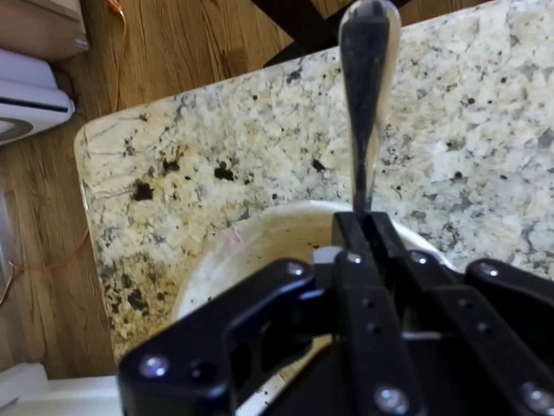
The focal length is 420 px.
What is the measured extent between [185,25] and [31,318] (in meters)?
1.358

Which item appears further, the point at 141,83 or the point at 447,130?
the point at 141,83

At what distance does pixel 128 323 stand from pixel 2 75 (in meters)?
1.320

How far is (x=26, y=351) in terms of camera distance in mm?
1839

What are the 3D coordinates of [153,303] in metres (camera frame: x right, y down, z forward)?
(-0.110, 0.085, 0.379)

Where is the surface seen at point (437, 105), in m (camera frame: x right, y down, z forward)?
(0.108, -0.069, 0.282)

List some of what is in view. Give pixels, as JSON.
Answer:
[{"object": "metal fork", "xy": [369, 86]}]

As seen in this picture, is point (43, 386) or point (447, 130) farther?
point (43, 386)

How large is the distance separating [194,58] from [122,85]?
29.3 cm

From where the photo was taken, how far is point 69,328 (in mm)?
1741

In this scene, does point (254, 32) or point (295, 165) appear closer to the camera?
point (295, 165)

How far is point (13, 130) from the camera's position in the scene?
1.557m

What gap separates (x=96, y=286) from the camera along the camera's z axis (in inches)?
65.70

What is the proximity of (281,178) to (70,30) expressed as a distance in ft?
4.529

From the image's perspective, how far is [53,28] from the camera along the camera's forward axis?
1.362 meters

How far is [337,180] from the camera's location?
12.27 inches

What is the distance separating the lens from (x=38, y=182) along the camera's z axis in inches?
67.83

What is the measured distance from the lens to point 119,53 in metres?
1.468
